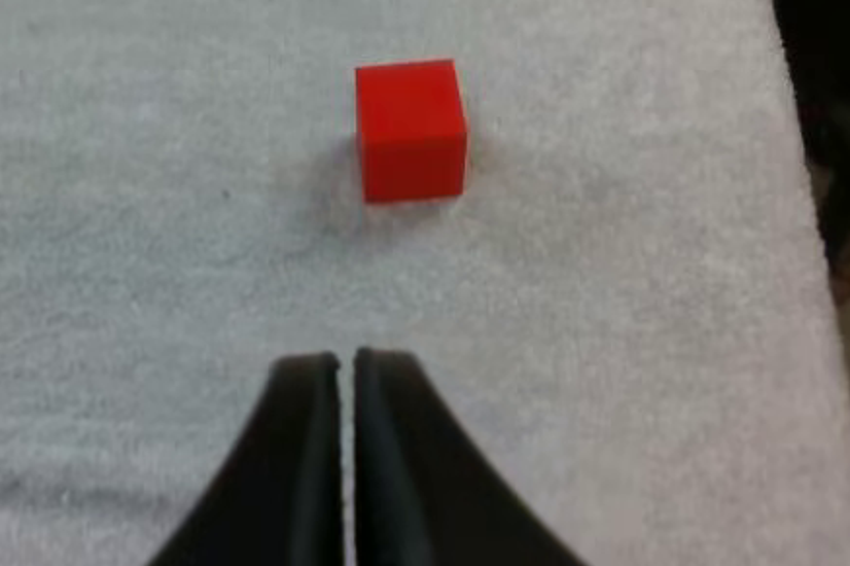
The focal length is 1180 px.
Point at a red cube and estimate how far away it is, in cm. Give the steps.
Position in the image: (409, 104)
Edge pixels: (406, 62), (417, 198)
Size in the image = √((417 - 406)² + (198 - 62)²) = 136 px
Real size ≈ 5.2 cm
Depth = focal length · real size / size in the image = 1180 · 5.2 / 136 = 45.1 cm
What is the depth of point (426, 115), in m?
0.434
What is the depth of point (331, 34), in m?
0.515
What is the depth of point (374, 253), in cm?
44.2
